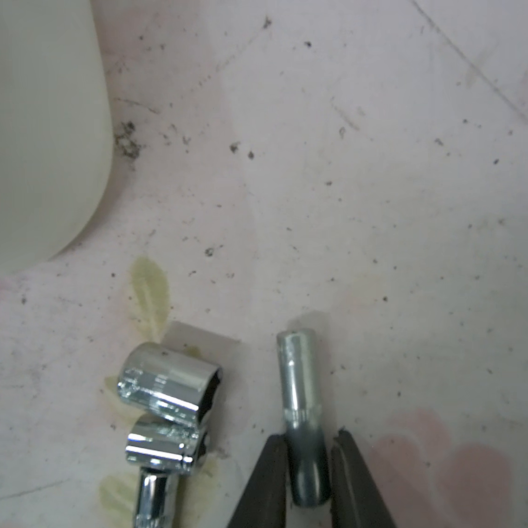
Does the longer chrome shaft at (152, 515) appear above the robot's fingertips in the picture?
no
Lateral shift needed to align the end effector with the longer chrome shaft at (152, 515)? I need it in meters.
0.05m left
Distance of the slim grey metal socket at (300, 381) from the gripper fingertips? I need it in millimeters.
21mm
